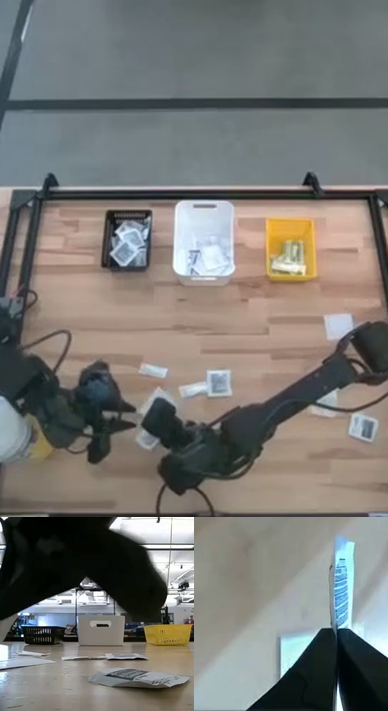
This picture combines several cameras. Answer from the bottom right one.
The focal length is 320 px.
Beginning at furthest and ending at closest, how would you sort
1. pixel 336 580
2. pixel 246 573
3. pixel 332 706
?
1. pixel 246 573
2. pixel 336 580
3. pixel 332 706

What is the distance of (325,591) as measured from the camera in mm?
168

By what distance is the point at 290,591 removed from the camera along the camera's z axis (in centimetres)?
15.4

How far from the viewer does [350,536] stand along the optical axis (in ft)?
0.57

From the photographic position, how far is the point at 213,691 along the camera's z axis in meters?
0.14

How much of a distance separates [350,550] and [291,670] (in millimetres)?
76

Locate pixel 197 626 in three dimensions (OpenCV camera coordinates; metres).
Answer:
(-0.037, 0.005, 0.129)

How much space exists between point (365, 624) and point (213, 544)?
10.4 centimetres

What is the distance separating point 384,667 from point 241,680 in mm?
83

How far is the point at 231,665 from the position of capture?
0.14 metres

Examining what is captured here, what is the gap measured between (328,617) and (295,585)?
0.03 meters

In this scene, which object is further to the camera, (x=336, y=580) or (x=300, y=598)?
(x=300, y=598)

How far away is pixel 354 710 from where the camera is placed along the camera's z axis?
83 mm

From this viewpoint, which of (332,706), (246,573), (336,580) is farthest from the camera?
(246,573)

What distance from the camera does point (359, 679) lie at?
7.5 cm

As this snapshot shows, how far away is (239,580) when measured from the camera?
0.451ft

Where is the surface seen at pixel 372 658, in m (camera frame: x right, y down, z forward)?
(0.021, 0.011, 0.081)

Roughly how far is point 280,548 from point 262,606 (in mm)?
28

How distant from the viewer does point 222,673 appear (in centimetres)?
13.9

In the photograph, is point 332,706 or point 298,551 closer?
point 332,706

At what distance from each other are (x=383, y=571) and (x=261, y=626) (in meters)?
0.09

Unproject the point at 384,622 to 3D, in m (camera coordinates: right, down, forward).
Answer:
(0.060, 0.005, 0.202)
